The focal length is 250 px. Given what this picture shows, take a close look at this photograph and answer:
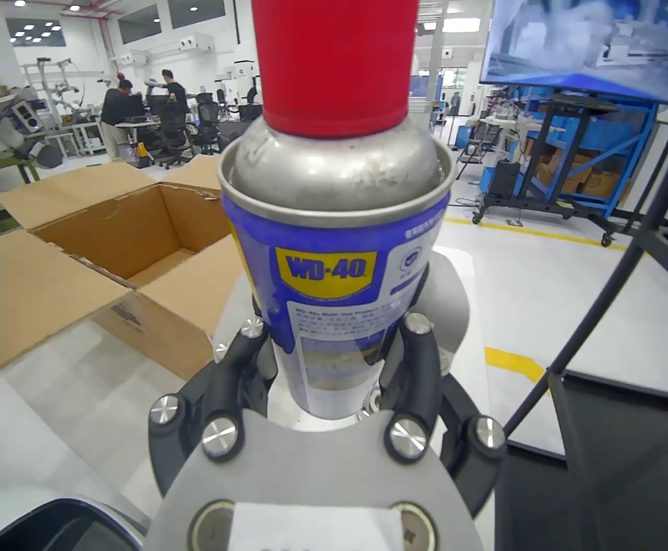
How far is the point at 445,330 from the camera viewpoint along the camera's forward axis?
3.46 inches

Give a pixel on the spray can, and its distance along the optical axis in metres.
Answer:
[334, 235], 0.053 metres

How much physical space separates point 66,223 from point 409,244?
1.747 ft

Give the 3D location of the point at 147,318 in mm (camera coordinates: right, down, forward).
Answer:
(-185, 55, 243)

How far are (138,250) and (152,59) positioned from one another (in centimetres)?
705.7

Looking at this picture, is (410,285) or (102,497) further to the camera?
(102,497)

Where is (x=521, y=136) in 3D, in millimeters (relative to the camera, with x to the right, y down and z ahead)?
(1800, -1200, 2222)

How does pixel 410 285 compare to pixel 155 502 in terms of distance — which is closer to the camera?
pixel 410 285

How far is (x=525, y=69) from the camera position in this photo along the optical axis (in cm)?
170.3

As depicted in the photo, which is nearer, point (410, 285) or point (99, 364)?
point (410, 285)

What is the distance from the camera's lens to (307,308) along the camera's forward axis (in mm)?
70

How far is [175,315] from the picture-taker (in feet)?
0.67

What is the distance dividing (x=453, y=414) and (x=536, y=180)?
10.922ft

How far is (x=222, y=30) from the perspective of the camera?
448.2 cm

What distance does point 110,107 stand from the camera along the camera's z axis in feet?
11.51

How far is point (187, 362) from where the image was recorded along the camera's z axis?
10.52 inches

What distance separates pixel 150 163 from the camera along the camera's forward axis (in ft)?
12.96

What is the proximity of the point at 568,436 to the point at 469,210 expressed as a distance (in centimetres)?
237.1
